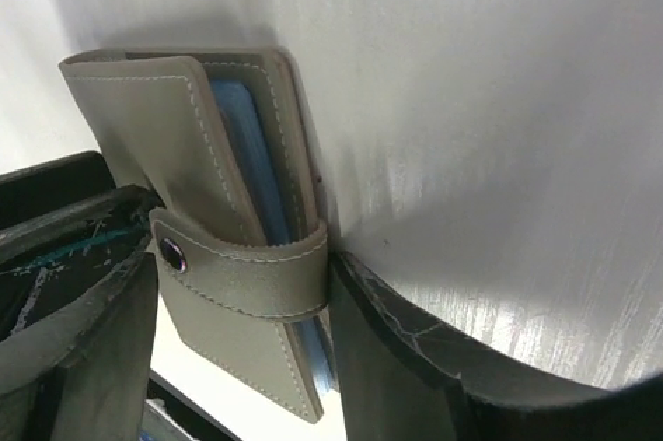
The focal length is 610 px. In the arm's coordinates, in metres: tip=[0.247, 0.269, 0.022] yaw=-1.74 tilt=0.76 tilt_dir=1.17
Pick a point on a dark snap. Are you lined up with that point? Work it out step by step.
Dark snap: pixel (173, 255)
Where the gripper would land if it went straight down: (240, 262)
Offset right in the image ≈ -0.015 m
Offset up in the image ≈ -0.003 m
Image right, in the arm's axes = (cos(yaw), sin(yaw)) = (cos(-1.74), sin(-1.74)) = (-0.168, -0.986)
Image up, in the arm's axes = (-sin(yaw), cos(yaw)) = (0.986, -0.168)
Move = offset right · image right + offset up · image up = -0.015 · (-0.168, -0.986) + (-0.003) · (0.986, -0.168) = (0.000, 0.015) m
New position = tip + move = (0.247, 0.269) + (0.000, 0.015) = (0.247, 0.284) m
Length of the move = √(0.000² + 0.015²) = 0.015 m
Lined up (within 0.02 m)? 0.015 < 0.02, so yes
